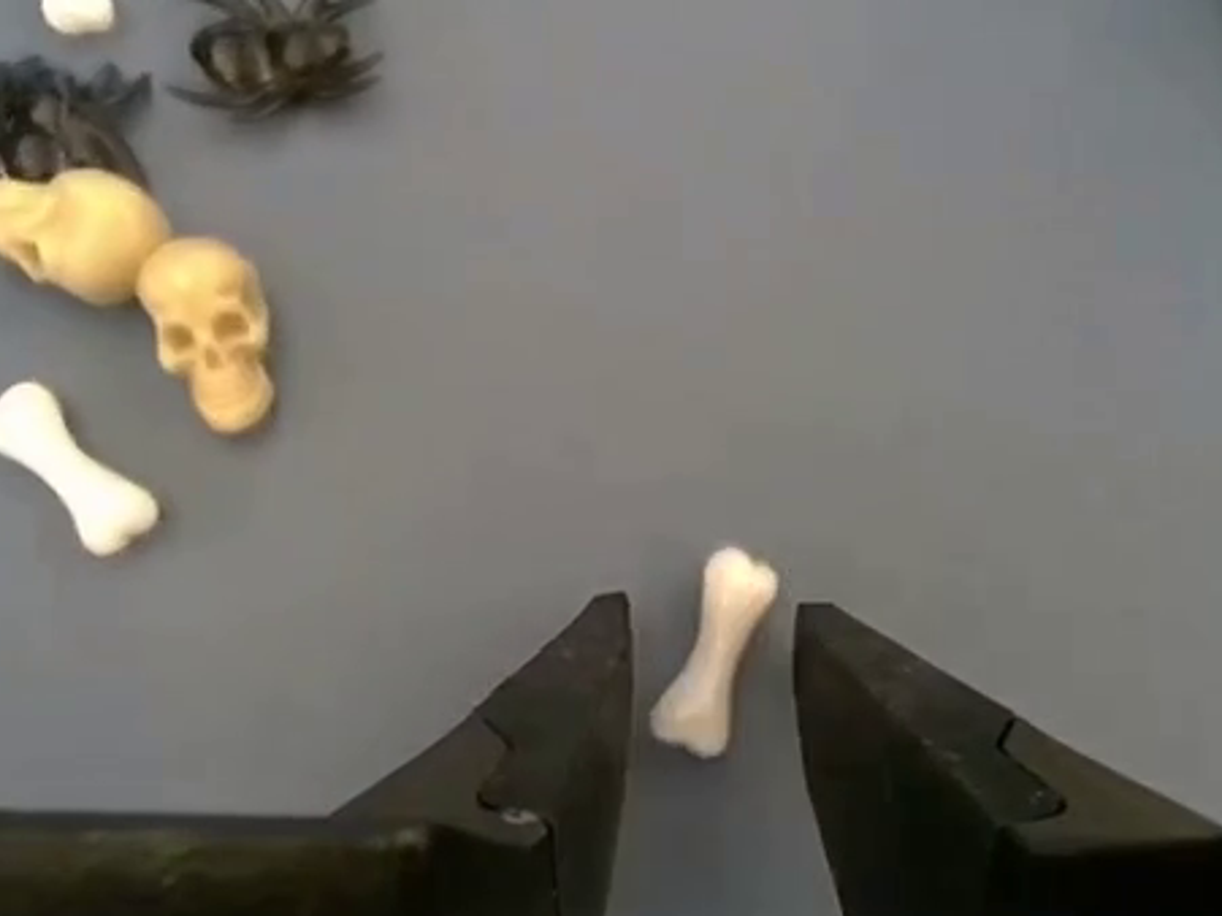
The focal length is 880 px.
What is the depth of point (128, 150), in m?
0.124
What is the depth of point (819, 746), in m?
0.092
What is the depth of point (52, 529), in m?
0.108
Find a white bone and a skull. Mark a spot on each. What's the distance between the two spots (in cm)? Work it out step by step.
White bone: at (20, 424), depth ≈ 10.7 cm
Skull: at (201, 296), depth ≈ 10.7 cm
Gap in the image plane ≈ 2.8 cm
Depth gap = 10.7 - 10.7 = 0.0 cm
Distance = √(gap in the image plane² + depth gap²) = √(2.8² + 0.0²) = 2.8 cm
